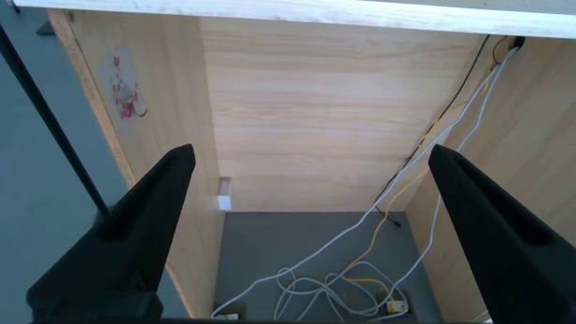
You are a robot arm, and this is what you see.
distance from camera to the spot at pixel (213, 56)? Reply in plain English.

The distance between the lens and the spot at pixel (213, 56) is 75.1 centimeters.

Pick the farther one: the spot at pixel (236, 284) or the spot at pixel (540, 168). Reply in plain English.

Between the spot at pixel (540, 168) and the spot at pixel (236, 284), the one that lies farther from the camera is the spot at pixel (236, 284).

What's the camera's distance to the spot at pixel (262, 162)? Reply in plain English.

The spot at pixel (262, 162) has a depth from the camera of 100.8 centimeters.

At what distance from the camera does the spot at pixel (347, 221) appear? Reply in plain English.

By my estimate, the spot at pixel (347, 221) is 118.6 centimeters from the camera.

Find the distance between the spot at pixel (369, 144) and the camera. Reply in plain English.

In this image, the depth of the spot at pixel (369, 144) is roughly 98.8 centimeters.

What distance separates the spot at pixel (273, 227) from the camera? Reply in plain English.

The spot at pixel (273, 227) sits 115.2 centimeters from the camera.

